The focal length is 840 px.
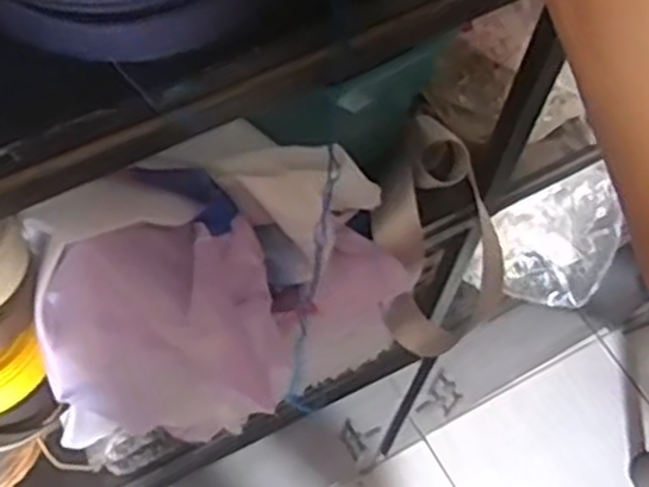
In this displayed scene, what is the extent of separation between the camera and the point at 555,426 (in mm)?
1519

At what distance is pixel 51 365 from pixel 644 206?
1.138 feet

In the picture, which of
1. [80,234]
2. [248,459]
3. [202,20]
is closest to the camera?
[202,20]

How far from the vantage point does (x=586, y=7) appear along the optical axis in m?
0.249

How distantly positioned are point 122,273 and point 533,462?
120.4 centimetres

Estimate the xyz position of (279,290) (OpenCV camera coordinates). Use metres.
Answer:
(-0.031, 0.032, 0.580)

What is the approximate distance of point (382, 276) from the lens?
0.581m

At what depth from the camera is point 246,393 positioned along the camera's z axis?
47.7 cm

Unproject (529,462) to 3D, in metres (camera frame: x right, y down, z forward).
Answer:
(0.364, 0.390, 1.511)

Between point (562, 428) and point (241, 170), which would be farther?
point (562, 428)

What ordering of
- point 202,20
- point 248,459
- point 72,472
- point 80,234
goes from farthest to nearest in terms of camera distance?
point 248,459, point 72,472, point 80,234, point 202,20

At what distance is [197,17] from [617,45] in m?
0.178

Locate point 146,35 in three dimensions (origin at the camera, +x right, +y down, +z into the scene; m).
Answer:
(-0.076, -0.088, 0.353)

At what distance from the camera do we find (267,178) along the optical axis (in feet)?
1.684

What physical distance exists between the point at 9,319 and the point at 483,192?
0.357m

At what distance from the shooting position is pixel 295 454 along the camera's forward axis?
4.702ft

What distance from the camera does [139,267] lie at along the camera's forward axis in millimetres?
485

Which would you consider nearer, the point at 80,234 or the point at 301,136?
the point at 80,234

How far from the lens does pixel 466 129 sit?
1.990ft

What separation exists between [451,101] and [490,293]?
15.6cm

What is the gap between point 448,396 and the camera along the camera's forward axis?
3.836 ft

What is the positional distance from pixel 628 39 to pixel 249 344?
0.977 feet

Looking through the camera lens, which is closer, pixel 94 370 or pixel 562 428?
pixel 94 370
